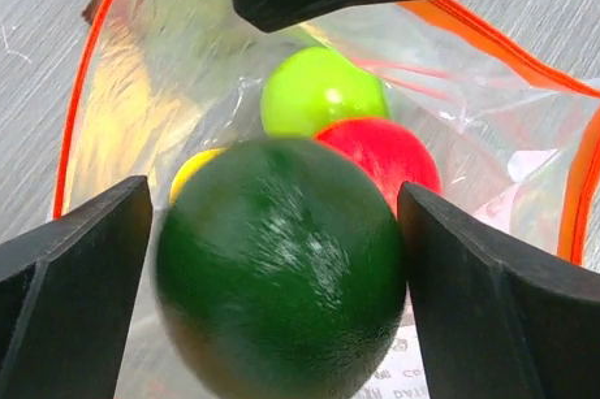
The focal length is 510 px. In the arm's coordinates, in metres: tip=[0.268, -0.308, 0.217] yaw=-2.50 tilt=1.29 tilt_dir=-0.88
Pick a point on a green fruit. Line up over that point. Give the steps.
Green fruit: at (281, 272)
Going straight down, the gripper lands at: (272, 190)
Gap right in the image ≈ 0.008 m
Gap up in the image ≈ -0.027 m
Image right, in the arm's axes = (cos(yaw), sin(yaw)) = (cos(-2.50), sin(-2.50)) = (-0.801, -0.598)
Image up, in the arm's axes = (-sin(yaw), cos(yaw)) = (0.598, -0.801)
Move = gap right × image right + gap up × image up = 0.008 × (-0.801, -0.598) + (-0.027) × (0.598, -0.801) = (-0.023, 0.017) m
New position = tip + move = (0.268, -0.308) + (-0.023, 0.017) = (0.245, -0.291) m
Length of the move = √((-0.023)² + 0.017²) = 0.029 m
Lined up before moving (within 0.02 m)? 0.029 ≥ 0.02, so no
